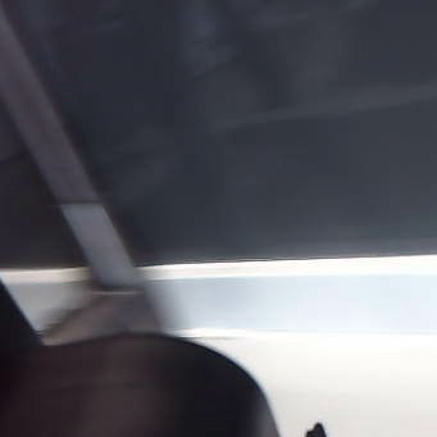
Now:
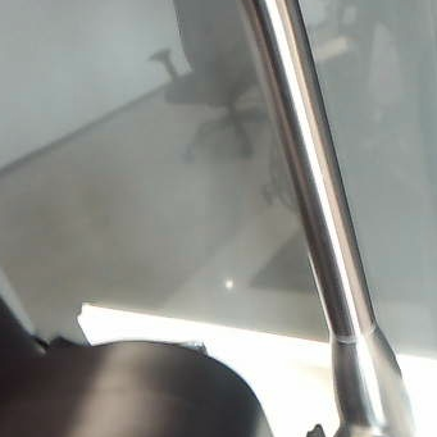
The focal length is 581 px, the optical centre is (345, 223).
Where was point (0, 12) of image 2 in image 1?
out of view
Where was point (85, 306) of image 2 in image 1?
out of view
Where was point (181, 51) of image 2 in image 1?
out of view
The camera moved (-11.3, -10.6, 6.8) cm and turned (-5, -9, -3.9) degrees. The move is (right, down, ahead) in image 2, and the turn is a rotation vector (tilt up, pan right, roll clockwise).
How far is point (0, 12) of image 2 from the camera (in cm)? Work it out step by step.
In image 1: out of view, so can't triangulate
Depth by eye ≈ 38.5 cm
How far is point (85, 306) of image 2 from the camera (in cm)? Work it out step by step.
In image 1: out of view, so can't triangulate
Depth by eye ≈ 53.9 cm
